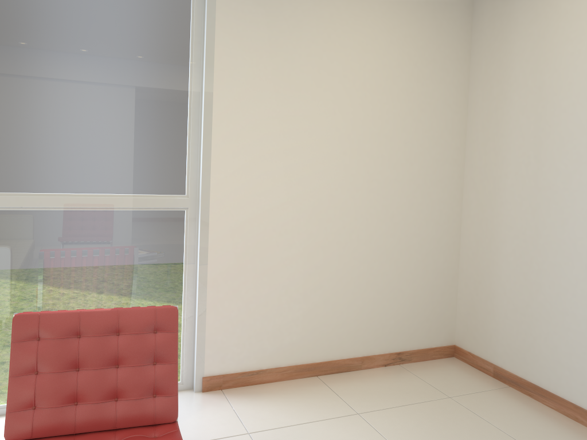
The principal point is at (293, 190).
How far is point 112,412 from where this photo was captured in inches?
85.7

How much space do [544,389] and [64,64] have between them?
11.9ft

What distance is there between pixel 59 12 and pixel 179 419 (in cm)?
244

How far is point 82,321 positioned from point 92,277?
88cm

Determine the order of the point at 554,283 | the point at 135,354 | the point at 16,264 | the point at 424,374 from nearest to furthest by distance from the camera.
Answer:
the point at 135,354
the point at 16,264
the point at 554,283
the point at 424,374

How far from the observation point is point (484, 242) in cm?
383

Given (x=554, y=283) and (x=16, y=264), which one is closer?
(x=16, y=264)

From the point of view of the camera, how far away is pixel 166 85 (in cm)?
316

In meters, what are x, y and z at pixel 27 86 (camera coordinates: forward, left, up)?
(2.86, 1.50, 0.58)

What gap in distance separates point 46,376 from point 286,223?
5.73 ft

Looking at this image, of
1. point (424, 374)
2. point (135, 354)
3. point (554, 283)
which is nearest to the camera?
point (135, 354)

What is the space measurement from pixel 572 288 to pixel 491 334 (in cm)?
80

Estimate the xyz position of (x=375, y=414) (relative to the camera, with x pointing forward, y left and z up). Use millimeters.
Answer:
(3089, -497, -1367)

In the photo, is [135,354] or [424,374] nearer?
[135,354]

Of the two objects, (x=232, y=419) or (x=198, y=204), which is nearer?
(x=232, y=419)

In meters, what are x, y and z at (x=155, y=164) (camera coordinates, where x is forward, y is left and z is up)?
(3.17, 0.86, 0.16)

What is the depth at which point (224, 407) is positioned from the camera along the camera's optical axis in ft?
10.2

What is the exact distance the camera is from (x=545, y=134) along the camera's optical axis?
132 inches

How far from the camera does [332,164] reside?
3.58 m

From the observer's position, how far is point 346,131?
3.61m

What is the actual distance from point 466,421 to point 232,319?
5.15 feet

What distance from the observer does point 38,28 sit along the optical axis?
2870 millimetres

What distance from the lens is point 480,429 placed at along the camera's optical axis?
9.70 ft
